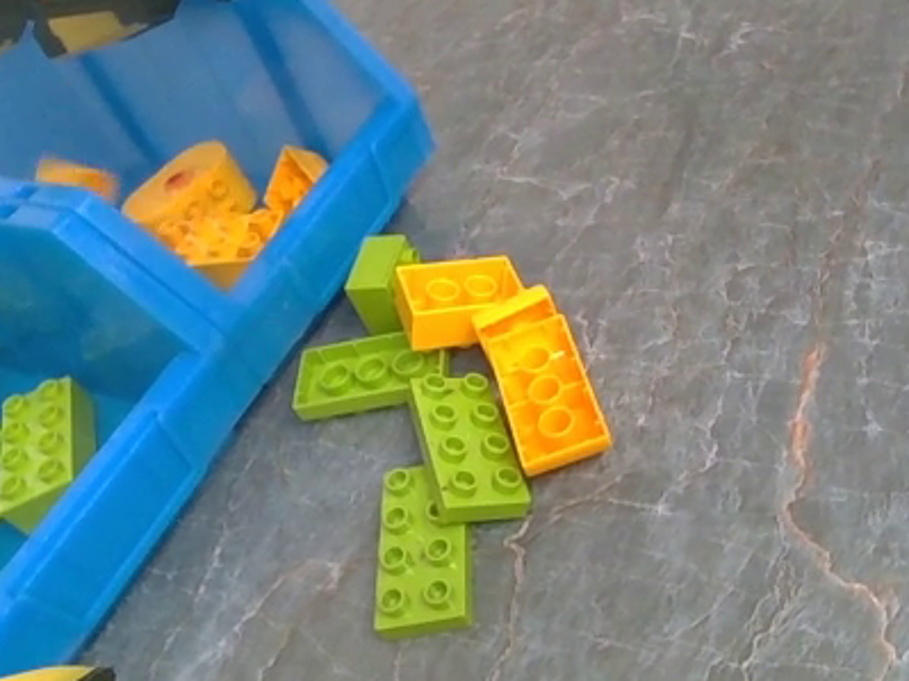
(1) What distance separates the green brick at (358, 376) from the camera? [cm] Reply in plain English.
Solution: Looking through the camera, the green brick at (358, 376) is about 36.8cm away.
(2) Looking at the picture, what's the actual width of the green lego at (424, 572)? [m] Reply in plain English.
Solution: Measured across, the green lego at (424, 572) comes to 0.032m.
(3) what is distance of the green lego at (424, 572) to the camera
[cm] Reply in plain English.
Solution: Seen from the camera, the green lego at (424, 572) lies at a depth of 30.5cm.
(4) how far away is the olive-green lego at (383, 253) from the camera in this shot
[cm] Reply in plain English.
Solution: The estimated depth of the olive-green lego at (383, 253) from the camera is 38.4cm.
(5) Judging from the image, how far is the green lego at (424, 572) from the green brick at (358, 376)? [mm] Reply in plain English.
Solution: Straight-line distance, the green lego at (424, 572) to the green brick at (358, 376): 98mm.
